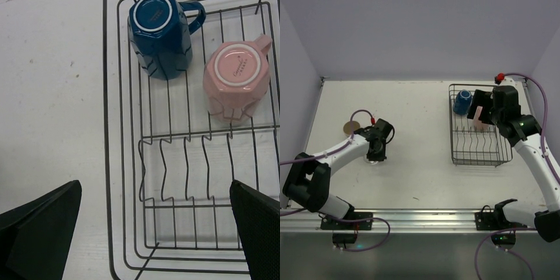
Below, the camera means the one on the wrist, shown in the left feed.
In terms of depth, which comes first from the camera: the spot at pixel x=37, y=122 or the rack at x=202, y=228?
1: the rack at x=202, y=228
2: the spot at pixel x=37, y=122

1

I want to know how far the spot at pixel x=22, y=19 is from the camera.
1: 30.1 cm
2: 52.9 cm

2

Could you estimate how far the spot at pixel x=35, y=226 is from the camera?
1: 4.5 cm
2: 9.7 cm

2

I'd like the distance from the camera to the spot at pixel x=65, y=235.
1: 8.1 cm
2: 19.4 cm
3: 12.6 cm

3

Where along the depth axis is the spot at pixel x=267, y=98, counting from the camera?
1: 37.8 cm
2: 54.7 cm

1

